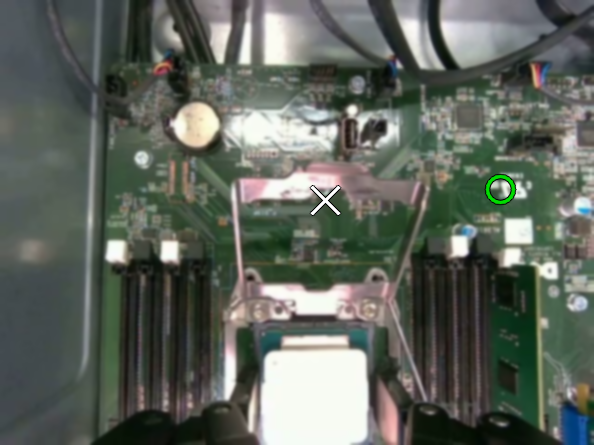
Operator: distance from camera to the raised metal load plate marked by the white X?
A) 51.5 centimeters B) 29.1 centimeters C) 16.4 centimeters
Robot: C
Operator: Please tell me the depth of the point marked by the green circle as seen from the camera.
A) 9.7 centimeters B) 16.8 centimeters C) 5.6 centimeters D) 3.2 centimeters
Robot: B
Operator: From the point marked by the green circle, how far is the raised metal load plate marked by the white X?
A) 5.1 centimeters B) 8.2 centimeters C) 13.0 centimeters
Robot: B
